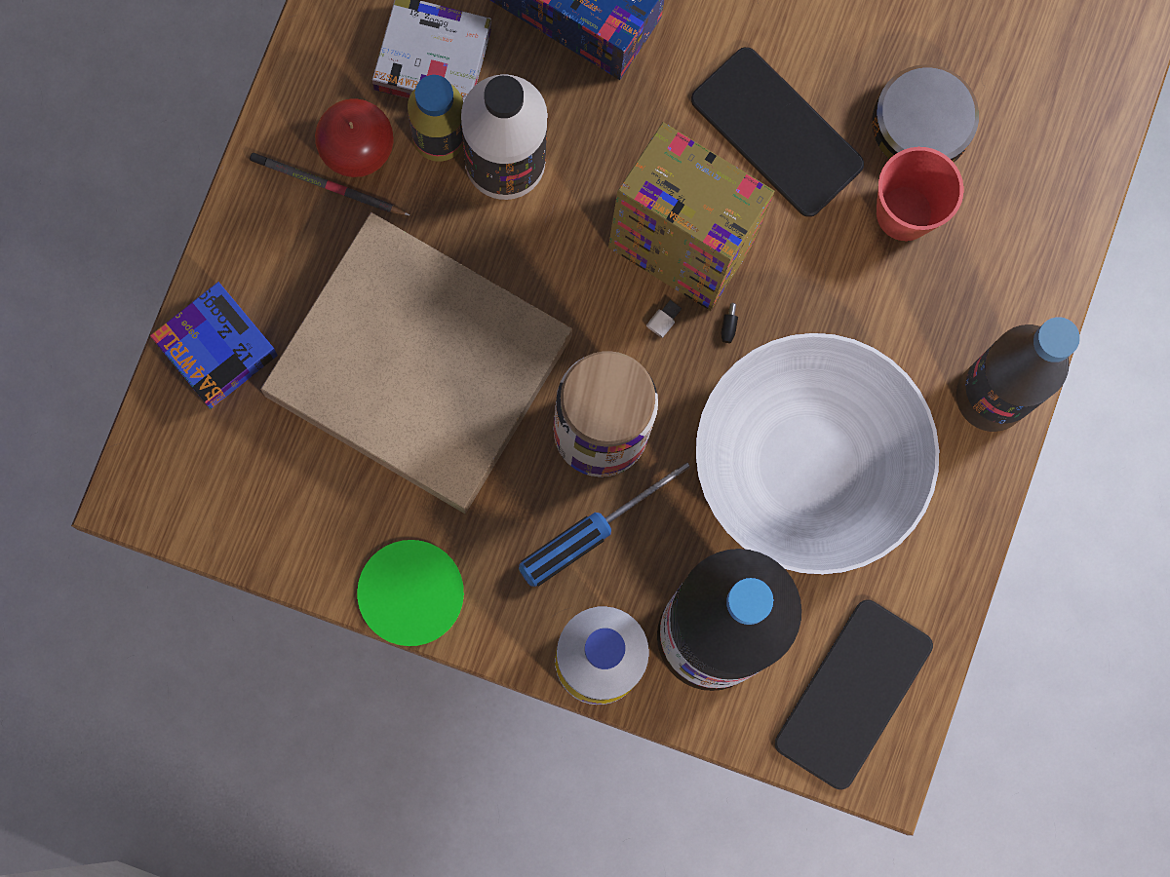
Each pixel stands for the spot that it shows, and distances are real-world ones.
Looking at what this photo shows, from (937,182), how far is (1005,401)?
214 mm

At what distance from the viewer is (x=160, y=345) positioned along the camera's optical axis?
1.79m

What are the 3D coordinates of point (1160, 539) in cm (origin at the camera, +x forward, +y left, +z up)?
(275.7, -71.2, -12.5)

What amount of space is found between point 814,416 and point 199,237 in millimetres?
528

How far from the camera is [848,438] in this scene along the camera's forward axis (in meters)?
1.82

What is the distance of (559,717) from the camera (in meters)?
2.70

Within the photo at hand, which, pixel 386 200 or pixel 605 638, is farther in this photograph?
pixel 386 200

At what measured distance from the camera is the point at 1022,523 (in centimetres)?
275.5

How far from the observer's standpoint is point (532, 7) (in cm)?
183.4

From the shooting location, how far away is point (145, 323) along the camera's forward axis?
9.066ft

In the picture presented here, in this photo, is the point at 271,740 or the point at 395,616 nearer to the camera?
the point at 395,616

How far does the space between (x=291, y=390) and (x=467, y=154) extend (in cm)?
23.6

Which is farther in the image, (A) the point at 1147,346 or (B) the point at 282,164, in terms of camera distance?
(A) the point at 1147,346

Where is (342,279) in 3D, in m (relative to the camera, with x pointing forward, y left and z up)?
(1.802, 0.196, 0.129)

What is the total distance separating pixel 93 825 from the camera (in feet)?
8.73

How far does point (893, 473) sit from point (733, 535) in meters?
0.15

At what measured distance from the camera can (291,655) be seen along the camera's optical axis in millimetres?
2701
